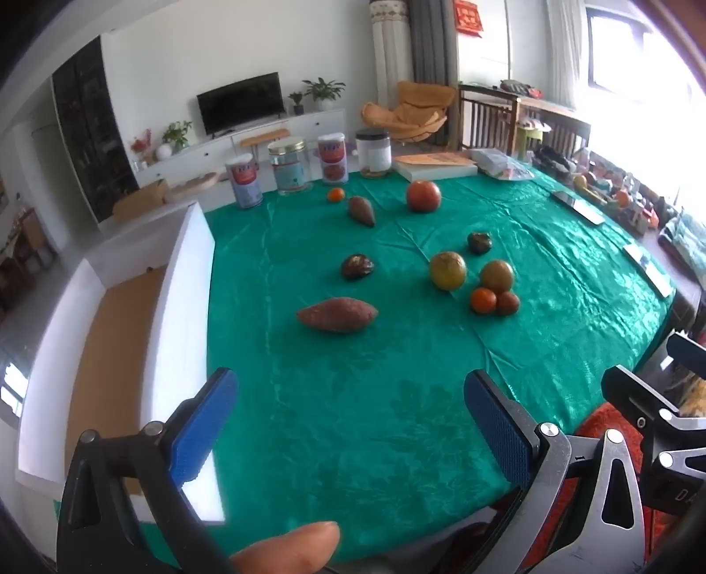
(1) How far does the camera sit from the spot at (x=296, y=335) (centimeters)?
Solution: About 32.1 cm
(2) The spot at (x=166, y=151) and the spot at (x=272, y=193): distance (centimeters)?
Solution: About 254.7 cm
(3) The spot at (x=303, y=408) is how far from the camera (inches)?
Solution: About 10.0 in
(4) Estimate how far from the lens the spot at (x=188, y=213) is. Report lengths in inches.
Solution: About 15.2 in
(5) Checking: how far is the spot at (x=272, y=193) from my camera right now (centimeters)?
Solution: About 63.0 cm
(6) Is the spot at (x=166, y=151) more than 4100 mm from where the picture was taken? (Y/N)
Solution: N
